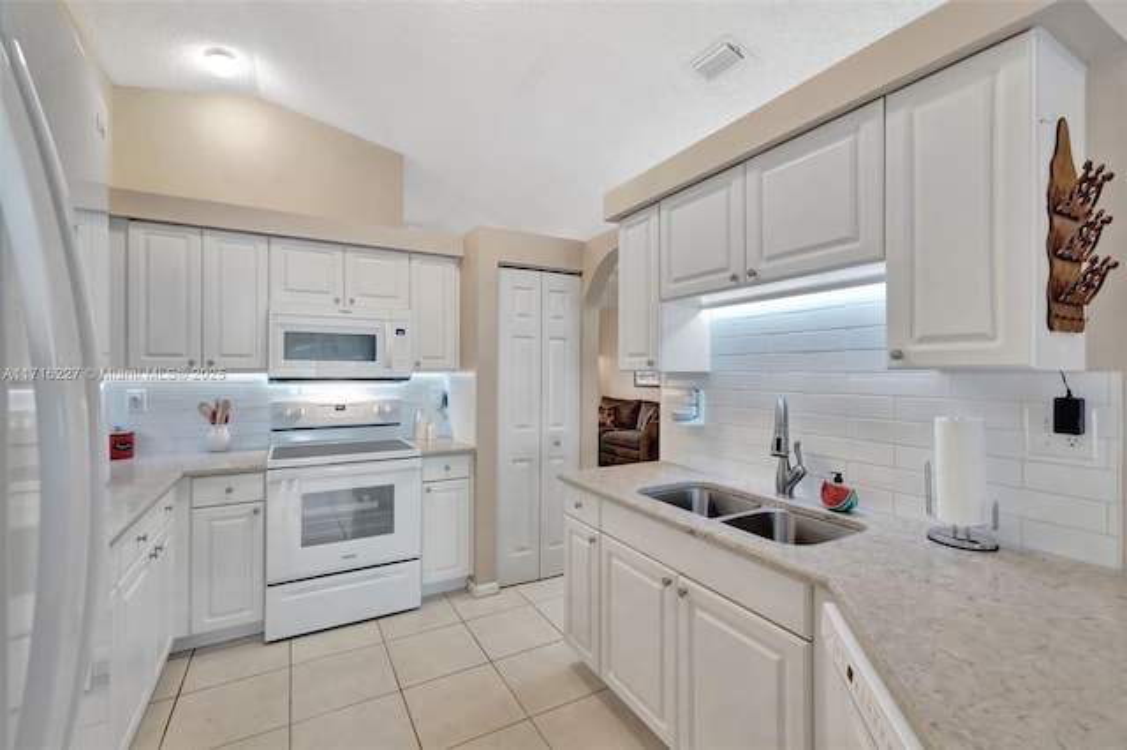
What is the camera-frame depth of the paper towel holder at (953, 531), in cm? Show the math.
Opposite edges: (930, 462), (930, 541)
Real span parallel to the image plane ≈ 23.2 cm
Span in the image = 541 − 462 = 79 px
Focal length ≈ 500 px
Distance from the camera = focal length × real span ÷ span in the image = 500 × 23.2 ÷ 79 = 146.8 cm
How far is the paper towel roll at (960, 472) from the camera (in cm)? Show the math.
Opposite edges: (960, 417), (960, 526)
Real span parallel to the image plane ≈ 30.7 cm
Span in the image = 526 − 417 = 109 px
Distance from the camera = focal length × real span ÷ span in the image = 500 × 30.7 ÷ 109 = 140.8 cm
